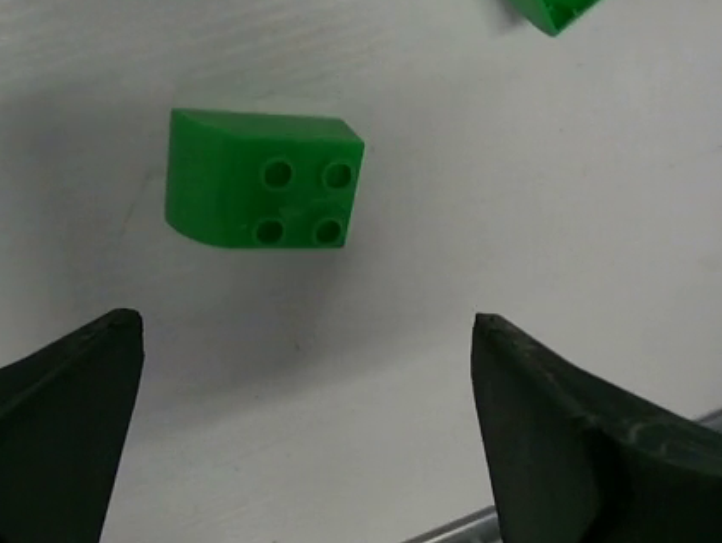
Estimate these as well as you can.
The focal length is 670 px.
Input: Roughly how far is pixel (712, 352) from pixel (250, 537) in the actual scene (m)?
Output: 0.223 m
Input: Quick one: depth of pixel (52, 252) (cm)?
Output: 18.0 cm
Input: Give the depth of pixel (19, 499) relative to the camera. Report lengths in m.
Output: 0.091 m
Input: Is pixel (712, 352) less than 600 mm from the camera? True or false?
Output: true
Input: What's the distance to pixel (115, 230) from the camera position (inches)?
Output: 7.2 in
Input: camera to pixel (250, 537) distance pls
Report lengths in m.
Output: 0.273 m
